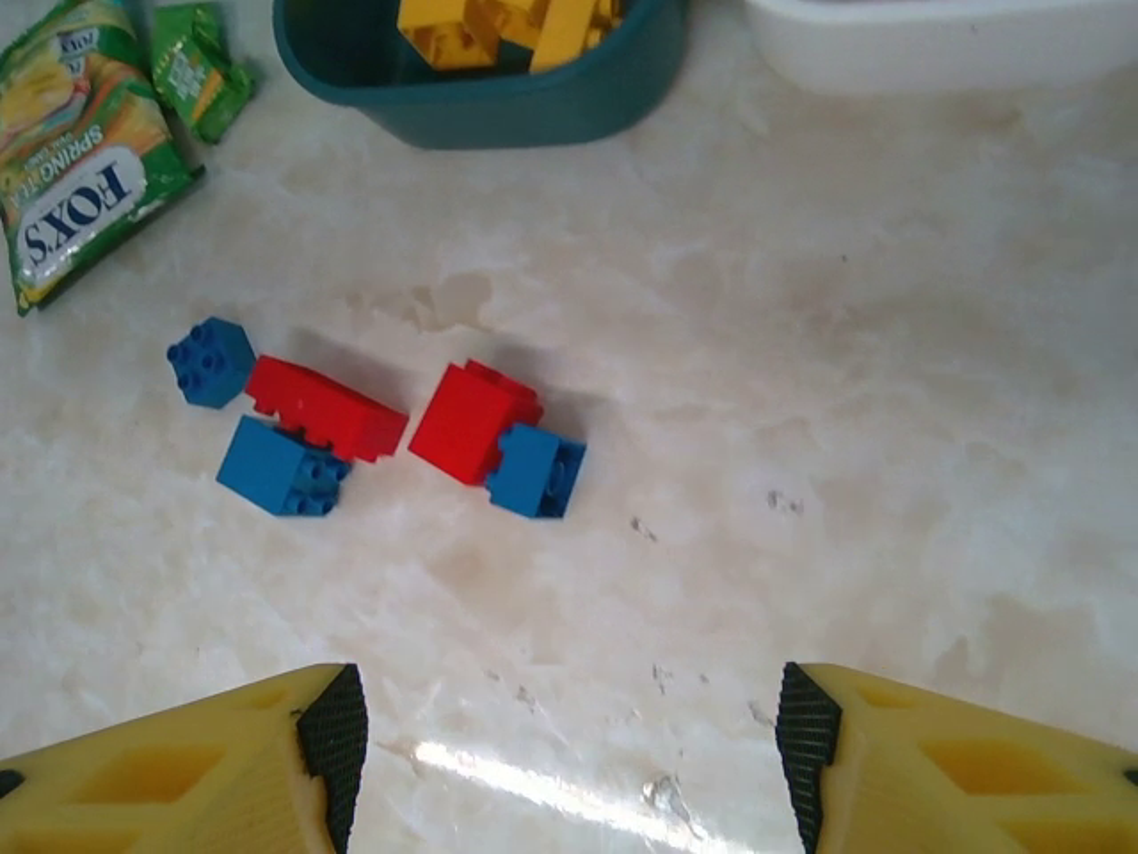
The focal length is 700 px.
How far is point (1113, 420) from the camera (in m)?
0.221
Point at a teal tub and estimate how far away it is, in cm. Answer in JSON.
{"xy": [345, 52], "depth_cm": 30.1}
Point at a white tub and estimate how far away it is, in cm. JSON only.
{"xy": [836, 45], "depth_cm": 21.8}
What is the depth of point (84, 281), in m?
0.392
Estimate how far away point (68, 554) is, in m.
0.370
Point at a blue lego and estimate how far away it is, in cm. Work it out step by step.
Pixel: (210, 360)
Endpoints: (194, 328), (233, 398)
Apparent span = sqrt((233 - 194)**2 + (398 - 328)**2) = 80 px
Real span ~ 3.7 cm
Distance = focal length * real span / apparent span = 700 * 3.7 / 80 = 32.4 cm
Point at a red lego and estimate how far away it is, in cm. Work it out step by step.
Pixel: (310, 404)
Endpoints: (249, 377), (395, 447)
Apparent span = sqrt((395 - 249)**2 + (447 - 377)**2) = 162 px
Real span ~ 7.0 cm
Distance = focal length * real span / apparent span = 700 * 7.0 / 162 = 30.2 cm
